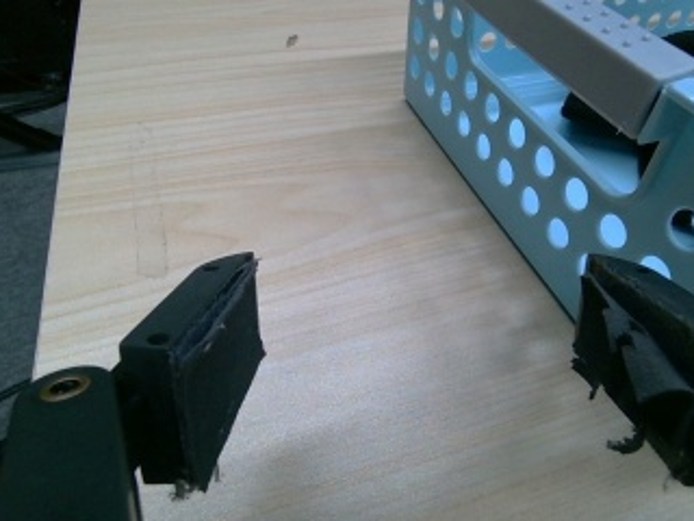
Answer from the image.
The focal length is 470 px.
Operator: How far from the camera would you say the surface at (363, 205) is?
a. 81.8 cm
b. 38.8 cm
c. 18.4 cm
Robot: c.
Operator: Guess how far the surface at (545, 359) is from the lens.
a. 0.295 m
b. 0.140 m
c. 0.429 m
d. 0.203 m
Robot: b.
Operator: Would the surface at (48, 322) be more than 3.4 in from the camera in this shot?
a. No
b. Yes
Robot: b.
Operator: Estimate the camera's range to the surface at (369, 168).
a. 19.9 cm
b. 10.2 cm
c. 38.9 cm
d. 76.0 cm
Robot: a.
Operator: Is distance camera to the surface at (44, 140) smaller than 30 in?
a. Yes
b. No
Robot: b.
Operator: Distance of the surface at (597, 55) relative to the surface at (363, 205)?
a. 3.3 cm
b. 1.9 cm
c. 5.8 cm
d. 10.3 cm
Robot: d.
